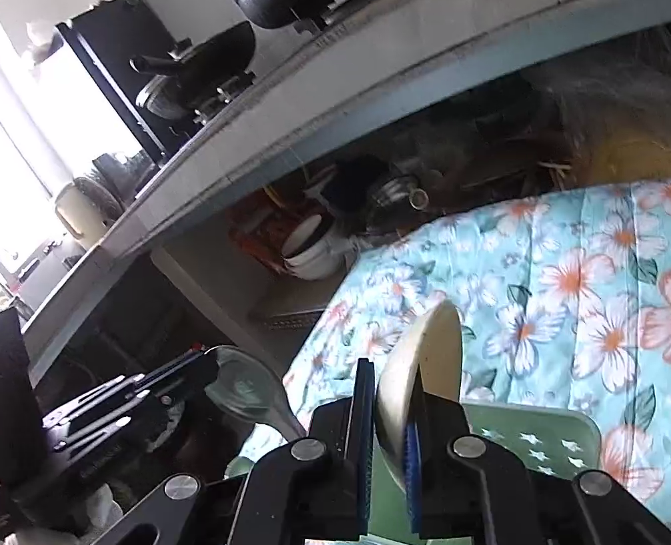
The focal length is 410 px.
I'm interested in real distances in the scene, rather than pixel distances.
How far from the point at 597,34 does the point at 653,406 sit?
300 mm

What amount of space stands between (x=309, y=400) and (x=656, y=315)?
34.1 cm

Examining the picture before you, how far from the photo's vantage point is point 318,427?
0.092 metres

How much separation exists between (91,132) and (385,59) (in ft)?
4.948

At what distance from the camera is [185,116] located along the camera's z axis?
2.677 feet

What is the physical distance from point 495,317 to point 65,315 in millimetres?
1084

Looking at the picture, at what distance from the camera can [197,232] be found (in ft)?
3.327

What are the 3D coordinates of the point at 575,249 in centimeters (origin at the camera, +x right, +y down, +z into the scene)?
(20.4, -1.9, 30.7)

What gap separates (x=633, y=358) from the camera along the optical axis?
0.219m

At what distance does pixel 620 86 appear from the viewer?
0.329 m

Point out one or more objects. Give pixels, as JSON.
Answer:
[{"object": "white spoon", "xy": [428, 363]}]

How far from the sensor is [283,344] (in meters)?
1.144

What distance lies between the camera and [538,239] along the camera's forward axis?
1.134 ft

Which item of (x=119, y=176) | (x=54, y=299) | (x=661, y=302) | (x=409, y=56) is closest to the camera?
(x=661, y=302)

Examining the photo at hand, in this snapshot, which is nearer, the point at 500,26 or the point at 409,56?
the point at 500,26

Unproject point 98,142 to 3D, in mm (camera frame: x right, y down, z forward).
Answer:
(-968, -511, 1395)

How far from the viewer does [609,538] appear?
1.71 inches
